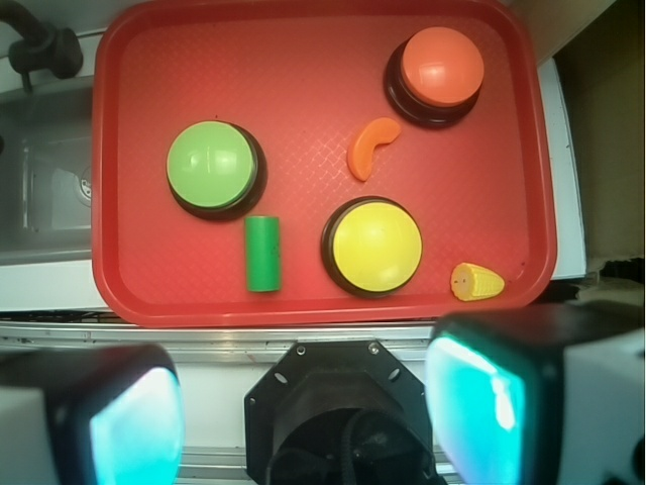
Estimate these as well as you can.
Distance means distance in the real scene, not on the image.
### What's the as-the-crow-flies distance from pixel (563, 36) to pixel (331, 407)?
approximately 34.8 cm

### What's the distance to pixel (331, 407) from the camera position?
approximately 19.9 cm

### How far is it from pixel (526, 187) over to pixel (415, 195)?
approximately 10.5 cm

